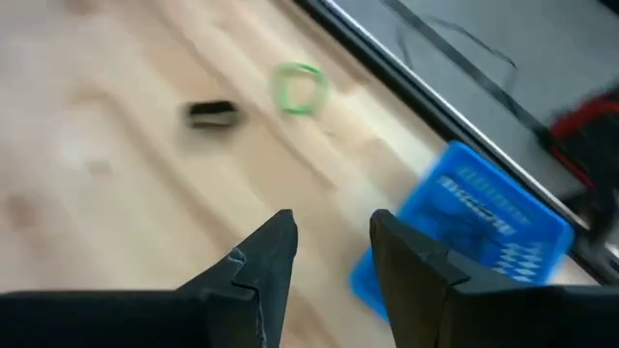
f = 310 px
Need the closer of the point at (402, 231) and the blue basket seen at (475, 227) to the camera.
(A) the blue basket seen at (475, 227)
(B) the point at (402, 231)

(B) the point at (402, 231)

